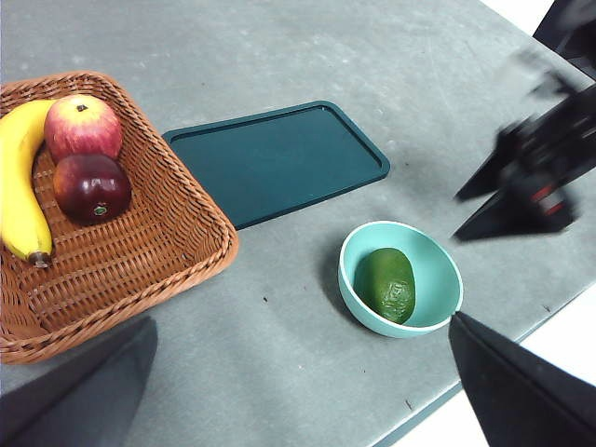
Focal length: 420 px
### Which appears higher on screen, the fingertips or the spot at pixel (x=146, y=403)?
the fingertips

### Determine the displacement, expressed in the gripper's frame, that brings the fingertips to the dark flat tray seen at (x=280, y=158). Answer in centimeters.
3.2 left, 3.7 down, 41.8 forward

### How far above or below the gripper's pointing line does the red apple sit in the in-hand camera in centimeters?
1.8 up

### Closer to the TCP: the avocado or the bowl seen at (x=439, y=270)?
avocado

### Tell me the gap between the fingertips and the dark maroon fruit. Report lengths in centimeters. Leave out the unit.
31.3

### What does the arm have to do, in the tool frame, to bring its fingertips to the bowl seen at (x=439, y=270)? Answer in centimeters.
13.3 right, 12.1 down, 27.5 forward

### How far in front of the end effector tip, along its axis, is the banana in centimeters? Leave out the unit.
25.1

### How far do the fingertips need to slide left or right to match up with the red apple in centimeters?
20.6 left

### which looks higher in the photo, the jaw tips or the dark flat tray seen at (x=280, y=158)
the dark flat tray seen at (x=280, y=158)

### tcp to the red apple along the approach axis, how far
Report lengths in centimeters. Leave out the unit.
29.4

